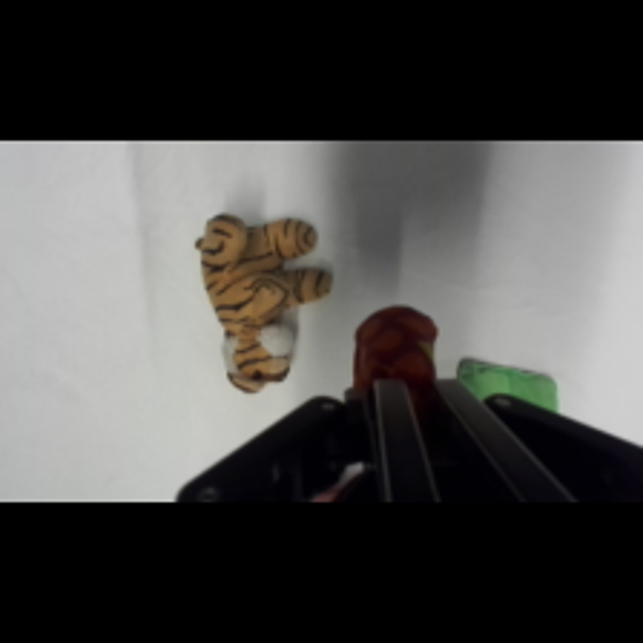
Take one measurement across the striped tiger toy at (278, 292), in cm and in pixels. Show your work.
Physical size ≈ 9.3 cm
Edges: (214, 309), (331, 280)
Apparent size = √((331 − 214)² + (309 − 280)²) = 121 px
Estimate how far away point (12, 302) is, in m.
0.322
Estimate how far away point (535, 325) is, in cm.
29.3
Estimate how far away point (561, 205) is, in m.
0.271
